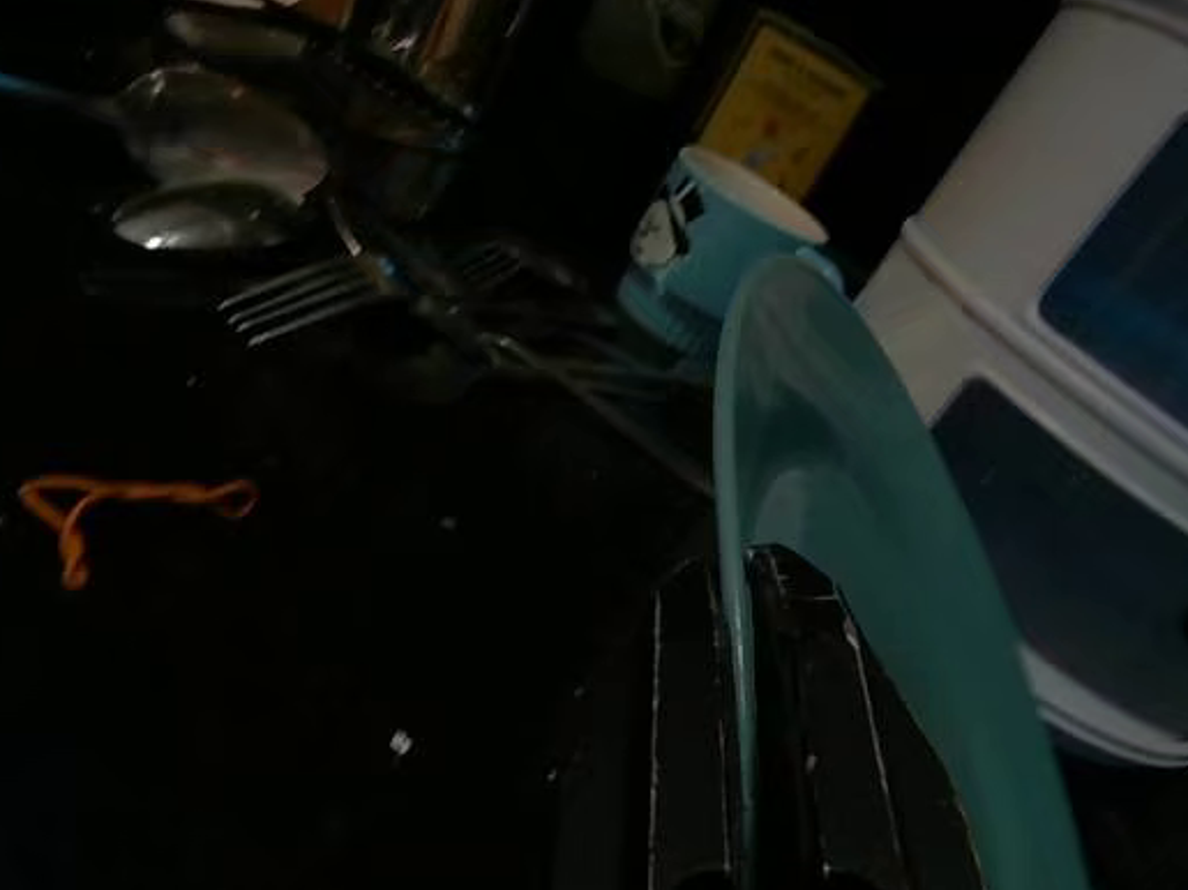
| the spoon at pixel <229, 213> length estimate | 2.6 inches. |
